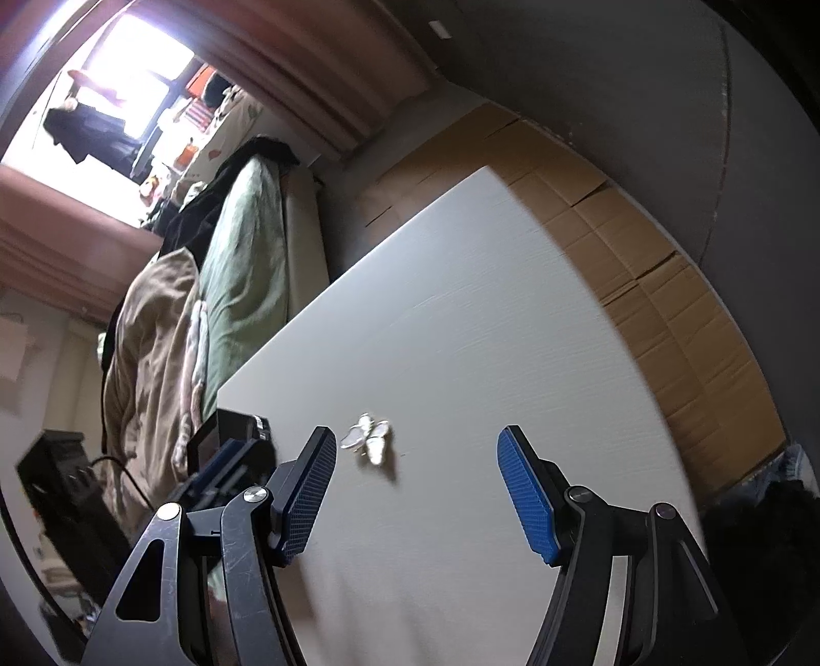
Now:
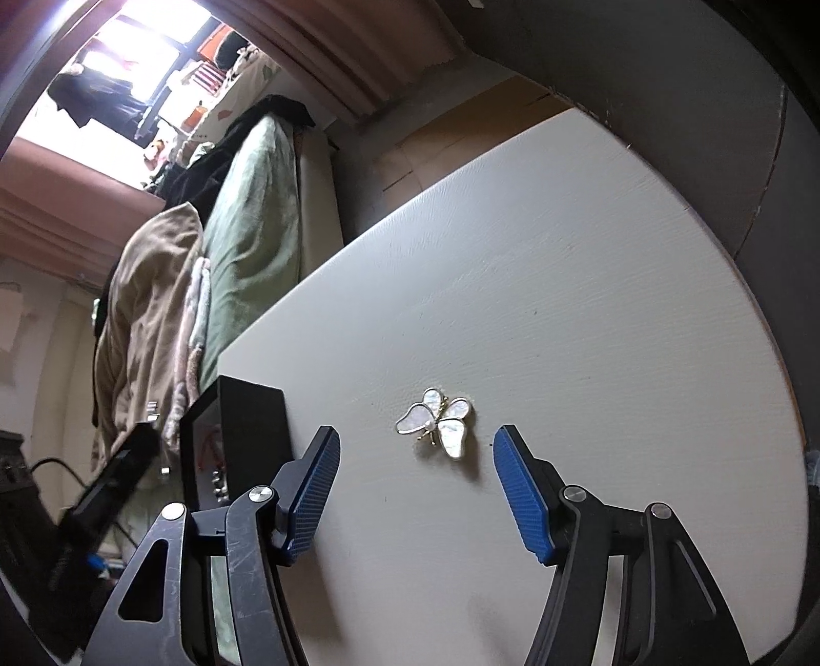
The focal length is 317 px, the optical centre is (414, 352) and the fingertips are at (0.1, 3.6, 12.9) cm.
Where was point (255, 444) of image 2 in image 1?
[247, 461]
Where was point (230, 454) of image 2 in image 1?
[228, 473]
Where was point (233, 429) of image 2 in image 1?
[230, 451]
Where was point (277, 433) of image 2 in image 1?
[265, 453]
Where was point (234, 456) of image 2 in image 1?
[231, 474]
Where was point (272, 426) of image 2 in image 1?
[261, 448]
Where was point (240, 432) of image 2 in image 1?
[236, 454]
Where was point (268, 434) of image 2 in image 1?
[257, 453]
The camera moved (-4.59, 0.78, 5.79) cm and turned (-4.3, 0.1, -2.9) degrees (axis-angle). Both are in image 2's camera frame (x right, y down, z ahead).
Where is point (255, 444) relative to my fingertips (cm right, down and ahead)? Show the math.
Same point in image 1: (247, 461)
Lens distortion: too large to triangulate
Estimated depth ≈ 19.3 cm
Right of the camera ≈ -11.0 cm
Down from the camera ≈ 6.3 cm
From the fingertips = (right, down, depth) - fingertips = (-11.0, 6.3, 19.3) - (0.1, 3.6, 12.9) = (-11.1, 2.7, 6.4) cm
Would the fingertips close on that exact spot? no
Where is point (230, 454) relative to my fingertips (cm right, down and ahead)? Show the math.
Same point in image 1: (228, 473)
Lens distortion: too large to triangulate
Estimated depth ≈ 17.2 cm
Right of the camera ≈ -11.8 cm
Down from the camera ≈ 6.5 cm
From the fingertips = (right, down, depth) - fingertips = (-11.8, 6.5, 17.2) - (0.1, 3.6, 12.9) = (-11.9, 2.9, 4.3) cm
Would the fingertips close on that exact spot? no
